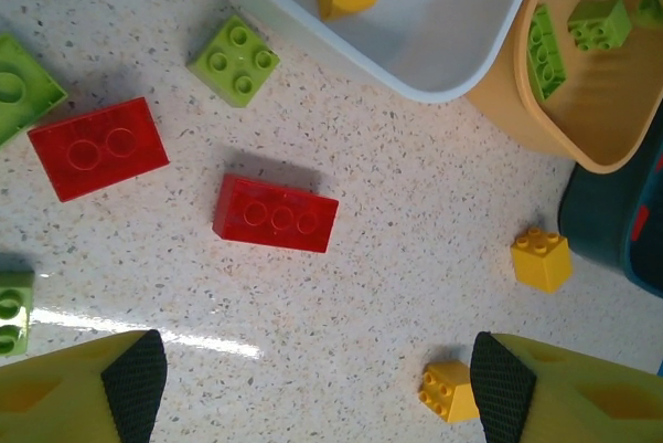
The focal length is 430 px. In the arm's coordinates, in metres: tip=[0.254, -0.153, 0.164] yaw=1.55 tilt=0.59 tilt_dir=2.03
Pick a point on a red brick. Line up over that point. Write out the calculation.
Red brick: at (276, 213)
Spot straight below the gripper: (168, 208)
Error right in the image ≈ 0.051 m
Error up in the image ≈ -0.005 m
Image right, in the arm's axes = (cos(yaw), sin(yaw)) = (cos(1.55), sin(1.55)) = (0.021, 1.000)
Image up, in the arm's axes = (-sin(yaw), cos(yaw)) = (-1.000, 0.021)
Move = error right * image right + error up * image up = 0.051 * (0.021, 1.000) + (-0.005) * (-1.000, 0.021) = (0.006, 0.051) m
Target = tip + move = (0.254, -0.153) + (0.006, 0.051) = (0.260, -0.102) m
Length of the move = sqrt(0.006^2 + 0.051^2) = 0.051 m
Lined up to begin with (within 0.02 m)? 0.051 >= 0.02, so no
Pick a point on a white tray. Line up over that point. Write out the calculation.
White tray: at (445, 9)
Spot straight below the gripper: (168, 208)
Error right in the image ≈ 0.167 m
Error up in the image ≈ 0.109 m
Image right, in the arm's axes = (cos(yaw), sin(yaw)) = (cos(1.55), sin(1.55)) = (0.021, 1.000)
Image up, in the arm's axes = (-sin(yaw), cos(yaw)) = (-1.000, 0.021)
Move = error right * image right + error up * image up = 0.167 * (0.021, 1.000) + 0.109 * (-1.000, 0.021) = (-0.105, 0.169) m
Target = tip + move = (0.254, -0.153) + (-0.105, 0.169) = (0.149, 0.016) m
Length of the move = sqrt((-0.105)^2 + 0.169^2) = 0.199 m
Lined up to begin with (within 0.02 m)? 0.199 >= 0.02, so no
